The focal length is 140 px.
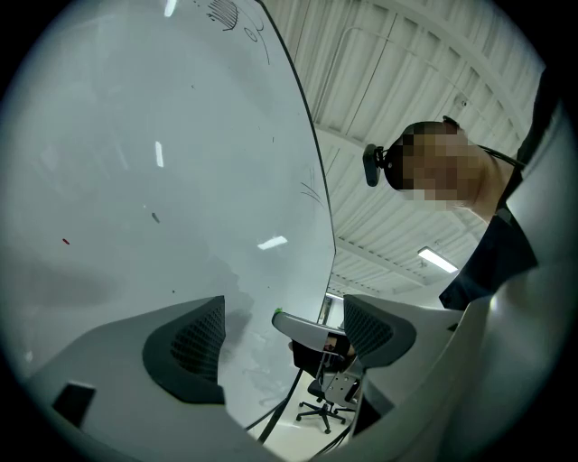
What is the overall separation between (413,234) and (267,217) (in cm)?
267.6

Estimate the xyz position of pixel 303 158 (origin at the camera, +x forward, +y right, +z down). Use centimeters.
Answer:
(31.6, 3.9, -18.2)

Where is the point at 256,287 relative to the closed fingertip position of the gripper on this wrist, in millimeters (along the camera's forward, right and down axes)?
(97, -60, 38)

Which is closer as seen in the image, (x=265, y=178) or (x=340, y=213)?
(x=265, y=178)

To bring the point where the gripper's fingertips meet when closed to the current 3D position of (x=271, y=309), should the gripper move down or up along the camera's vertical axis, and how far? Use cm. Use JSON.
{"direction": "down", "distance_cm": 11.0}

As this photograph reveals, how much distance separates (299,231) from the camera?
33.8 cm

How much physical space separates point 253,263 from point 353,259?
10.274 feet

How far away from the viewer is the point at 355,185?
1710mm

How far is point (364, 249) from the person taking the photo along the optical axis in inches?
105.56

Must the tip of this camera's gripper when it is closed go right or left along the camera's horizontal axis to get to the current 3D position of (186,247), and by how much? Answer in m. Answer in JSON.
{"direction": "left", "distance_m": 0.102}

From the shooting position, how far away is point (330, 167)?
1.672 m

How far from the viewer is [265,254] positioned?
22.1cm

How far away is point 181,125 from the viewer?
0.274 ft

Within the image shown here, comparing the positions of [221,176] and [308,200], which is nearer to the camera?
[221,176]

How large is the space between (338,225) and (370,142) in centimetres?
151.2

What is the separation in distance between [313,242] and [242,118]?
0.395 metres

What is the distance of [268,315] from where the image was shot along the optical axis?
24.8cm

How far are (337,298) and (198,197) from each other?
14.661ft

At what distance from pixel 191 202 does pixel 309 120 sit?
1.304 feet

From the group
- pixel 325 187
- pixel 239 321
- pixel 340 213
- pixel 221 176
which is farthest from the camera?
pixel 340 213

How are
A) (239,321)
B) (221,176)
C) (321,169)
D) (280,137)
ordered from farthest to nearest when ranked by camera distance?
(321,169) → (280,137) → (239,321) → (221,176)

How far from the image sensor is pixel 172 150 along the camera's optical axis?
0.084 metres

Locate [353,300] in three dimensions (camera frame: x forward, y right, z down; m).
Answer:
(0.073, 0.039, 0.043)

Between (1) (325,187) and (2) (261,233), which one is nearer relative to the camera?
(2) (261,233)

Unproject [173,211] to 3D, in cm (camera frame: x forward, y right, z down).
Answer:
(9.6, -9.7, -1.6)

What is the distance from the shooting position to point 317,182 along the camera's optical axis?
0.430m

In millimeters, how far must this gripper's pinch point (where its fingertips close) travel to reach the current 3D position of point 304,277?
327
